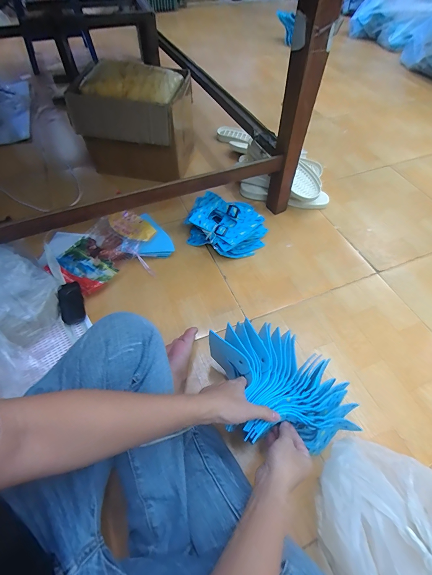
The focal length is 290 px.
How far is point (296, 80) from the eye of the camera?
0.632 meters

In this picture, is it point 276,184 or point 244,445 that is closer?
point 244,445

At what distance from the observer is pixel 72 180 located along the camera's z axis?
3.581 ft

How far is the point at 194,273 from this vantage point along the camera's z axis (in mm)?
782

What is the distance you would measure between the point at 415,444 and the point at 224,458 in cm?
36.8

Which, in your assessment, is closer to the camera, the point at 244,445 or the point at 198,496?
the point at 198,496

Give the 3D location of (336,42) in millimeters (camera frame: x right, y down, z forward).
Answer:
(856, -1732, 2033)

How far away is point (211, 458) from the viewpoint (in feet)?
1.519

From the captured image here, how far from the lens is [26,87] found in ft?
4.801

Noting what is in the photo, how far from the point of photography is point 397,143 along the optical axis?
1186 mm

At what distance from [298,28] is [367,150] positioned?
714mm

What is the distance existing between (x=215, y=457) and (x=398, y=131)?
1467 millimetres

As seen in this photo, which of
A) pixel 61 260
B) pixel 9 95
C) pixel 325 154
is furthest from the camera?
pixel 9 95

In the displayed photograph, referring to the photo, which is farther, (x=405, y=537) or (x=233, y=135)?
(x=233, y=135)

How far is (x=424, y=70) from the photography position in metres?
1.582

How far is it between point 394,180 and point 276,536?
43.88 inches

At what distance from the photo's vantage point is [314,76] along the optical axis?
2.033 ft

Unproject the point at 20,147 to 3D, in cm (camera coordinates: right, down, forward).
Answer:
(-75.7, -54.3, 111.4)

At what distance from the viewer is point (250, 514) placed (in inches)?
13.99

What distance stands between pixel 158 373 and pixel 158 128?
2.327 ft

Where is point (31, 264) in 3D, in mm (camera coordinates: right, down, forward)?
(-408, -50, 636)

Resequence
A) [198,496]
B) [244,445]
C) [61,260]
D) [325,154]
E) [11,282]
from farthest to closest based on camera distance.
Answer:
1. [325,154]
2. [61,260]
3. [11,282]
4. [244,445]
5. [198,496]

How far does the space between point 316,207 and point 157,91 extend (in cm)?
57.0
